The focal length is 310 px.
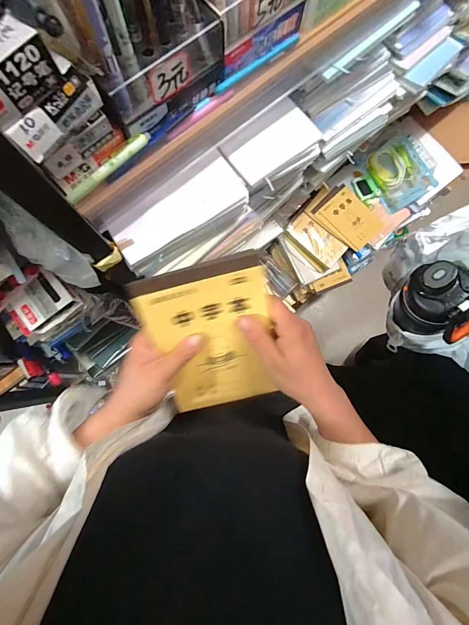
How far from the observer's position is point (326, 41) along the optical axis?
0.415 m

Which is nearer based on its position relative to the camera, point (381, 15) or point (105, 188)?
point (105, 188)

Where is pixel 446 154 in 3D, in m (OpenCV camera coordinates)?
(0.645, -0.482, 0.945)

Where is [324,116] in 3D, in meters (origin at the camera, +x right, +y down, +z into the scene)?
(0.155, -0.336, 0.530)

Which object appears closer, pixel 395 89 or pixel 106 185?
pixel 106 185

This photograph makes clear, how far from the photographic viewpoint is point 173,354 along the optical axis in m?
0.323

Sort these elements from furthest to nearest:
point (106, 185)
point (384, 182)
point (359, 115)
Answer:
point (384, 182), point (359, 115), point (106, 185)

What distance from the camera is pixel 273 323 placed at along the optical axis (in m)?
0.327

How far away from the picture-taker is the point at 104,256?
0.388 m

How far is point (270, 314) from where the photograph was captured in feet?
1.075

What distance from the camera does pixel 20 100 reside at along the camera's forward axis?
0.741 feet

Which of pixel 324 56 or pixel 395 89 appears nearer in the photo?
pixel 324 56

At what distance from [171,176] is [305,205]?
0.612 metres

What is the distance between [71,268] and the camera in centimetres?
33.1

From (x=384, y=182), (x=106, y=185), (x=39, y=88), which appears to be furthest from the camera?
(x=384, y=182)

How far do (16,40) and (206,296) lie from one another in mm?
229

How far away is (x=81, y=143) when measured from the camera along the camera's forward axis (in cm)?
30.2

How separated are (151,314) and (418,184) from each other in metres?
0.944

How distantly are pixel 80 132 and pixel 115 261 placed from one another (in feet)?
0.494

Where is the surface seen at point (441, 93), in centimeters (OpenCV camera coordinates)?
(46.7, -49.4, 69.7)

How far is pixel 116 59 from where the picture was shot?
0.278 m

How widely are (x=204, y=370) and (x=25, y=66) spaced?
300 mm

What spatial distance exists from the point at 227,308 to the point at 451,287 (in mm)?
255
